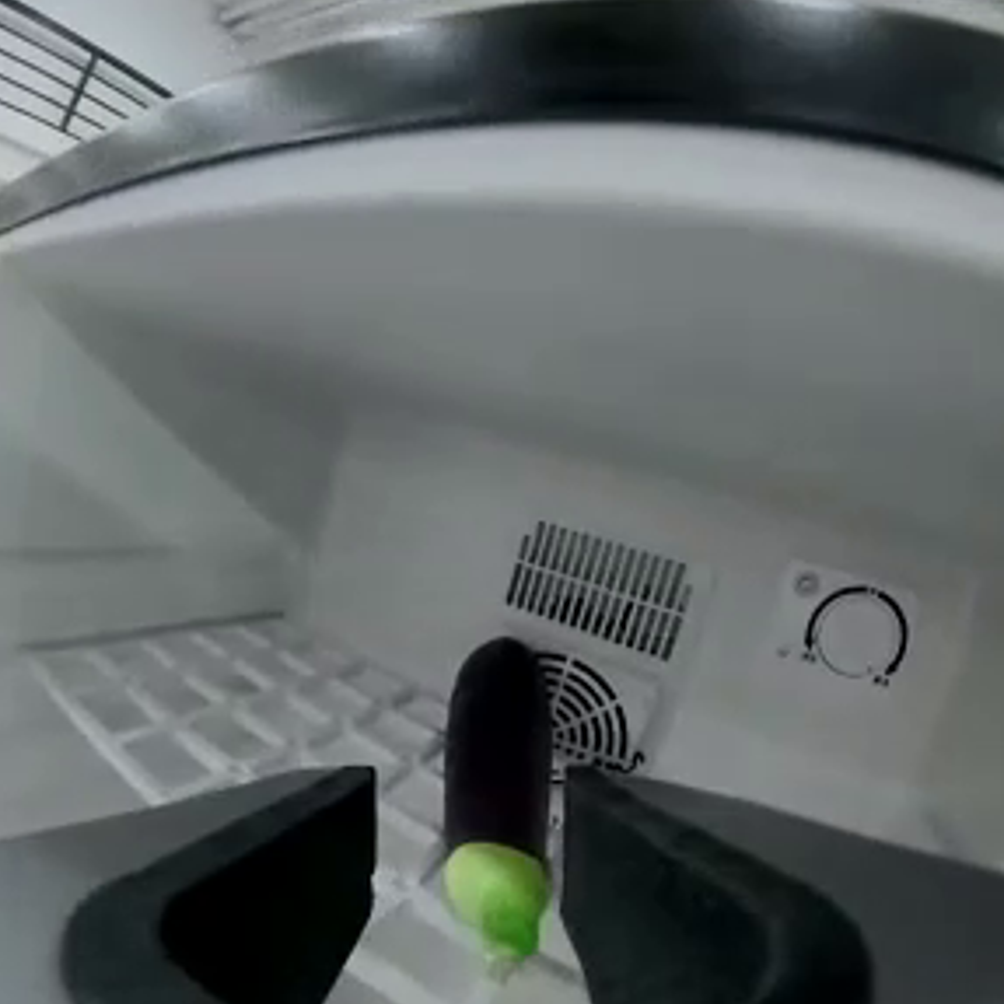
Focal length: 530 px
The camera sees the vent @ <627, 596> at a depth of 24.3 cm.
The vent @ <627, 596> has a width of 4.6 cm.
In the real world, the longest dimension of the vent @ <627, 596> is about 8.7 cm.
